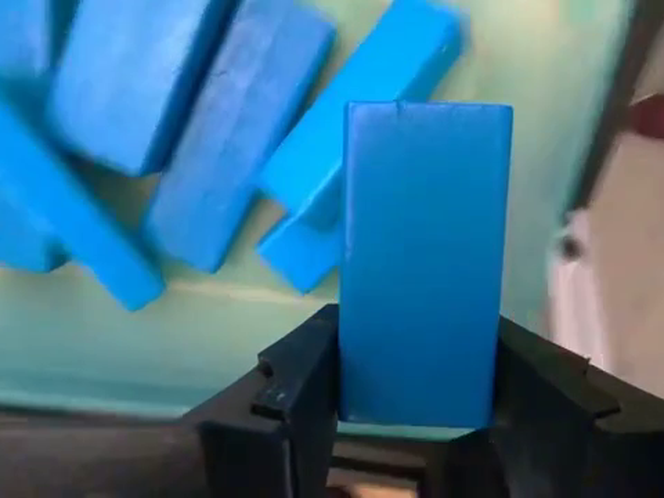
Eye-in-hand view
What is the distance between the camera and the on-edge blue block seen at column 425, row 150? 8.0 centimetres
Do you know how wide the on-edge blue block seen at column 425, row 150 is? 2.9 centimetres
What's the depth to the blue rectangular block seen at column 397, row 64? 13.9 centimetres
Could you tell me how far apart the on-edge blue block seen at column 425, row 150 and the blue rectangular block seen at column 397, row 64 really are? 7.1 centimetres
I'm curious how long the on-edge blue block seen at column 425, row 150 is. 6.0 centimetres
